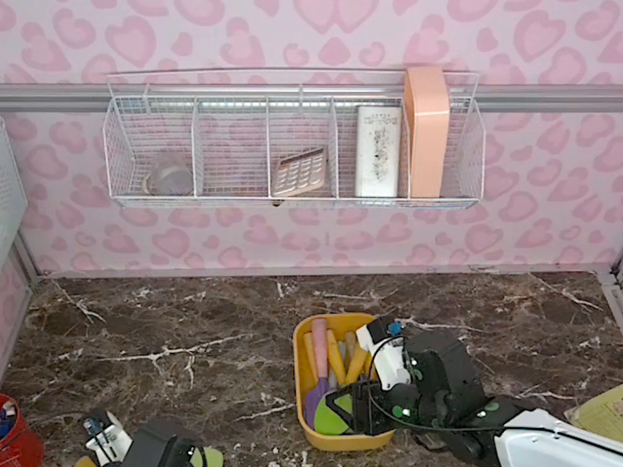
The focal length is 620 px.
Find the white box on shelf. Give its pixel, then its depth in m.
(378, 128), 0.936 m
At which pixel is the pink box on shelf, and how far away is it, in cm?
(429, 103), 82.8 cm
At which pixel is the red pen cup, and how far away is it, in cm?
(7, 448), 89.1 cm
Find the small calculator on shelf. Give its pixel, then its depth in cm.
(304, 170), 96.0 cm
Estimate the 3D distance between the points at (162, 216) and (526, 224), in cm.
69.8
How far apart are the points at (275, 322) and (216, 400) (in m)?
0.20
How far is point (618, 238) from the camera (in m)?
1.22
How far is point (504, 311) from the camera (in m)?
1.17
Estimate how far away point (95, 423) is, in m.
0.70
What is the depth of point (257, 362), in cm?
109.7
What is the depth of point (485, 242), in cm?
122.8
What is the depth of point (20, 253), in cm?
121.3
